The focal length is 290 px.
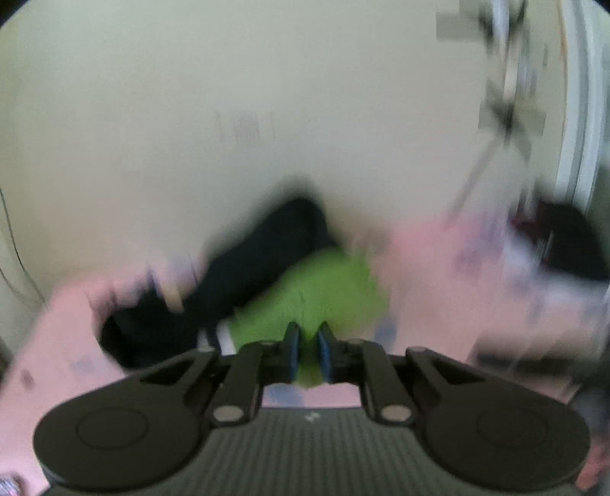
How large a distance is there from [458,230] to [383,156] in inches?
9.10

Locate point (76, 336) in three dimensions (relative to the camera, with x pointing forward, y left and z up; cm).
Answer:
(31.2, 36.1, -11.5)

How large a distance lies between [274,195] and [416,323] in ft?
0.929

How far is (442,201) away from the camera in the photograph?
1.564ft

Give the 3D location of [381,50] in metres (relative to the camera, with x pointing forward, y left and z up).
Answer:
(0.328, -0.105, 0.317)

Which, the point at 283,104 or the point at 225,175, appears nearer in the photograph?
the point at 283,104

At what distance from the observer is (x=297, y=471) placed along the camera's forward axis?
42mm

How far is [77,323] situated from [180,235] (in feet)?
0.789

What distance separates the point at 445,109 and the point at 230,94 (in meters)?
0.344

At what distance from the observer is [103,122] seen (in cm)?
31.5

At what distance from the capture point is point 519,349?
27.5 centimetres

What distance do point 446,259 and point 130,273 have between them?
23.06 inches

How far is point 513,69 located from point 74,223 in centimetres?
84.1

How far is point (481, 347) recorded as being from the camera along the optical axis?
0.288 meters

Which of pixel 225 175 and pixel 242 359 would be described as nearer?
pixel 242 359

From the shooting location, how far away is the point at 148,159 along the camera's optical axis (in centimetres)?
36.7

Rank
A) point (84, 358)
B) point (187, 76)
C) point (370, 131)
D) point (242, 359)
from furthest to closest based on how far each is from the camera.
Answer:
point (370, 131)
point (187, 76)
point (84, 358)
point (242, 359)

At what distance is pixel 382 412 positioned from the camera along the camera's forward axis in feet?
0.193

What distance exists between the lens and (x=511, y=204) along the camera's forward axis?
0.498 m

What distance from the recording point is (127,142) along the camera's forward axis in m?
0.344

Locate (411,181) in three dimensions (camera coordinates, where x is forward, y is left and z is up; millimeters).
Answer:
(449, -172, 138)

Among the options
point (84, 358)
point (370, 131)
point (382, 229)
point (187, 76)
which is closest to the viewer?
point (84, 358)

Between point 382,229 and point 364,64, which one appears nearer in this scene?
point 364,64
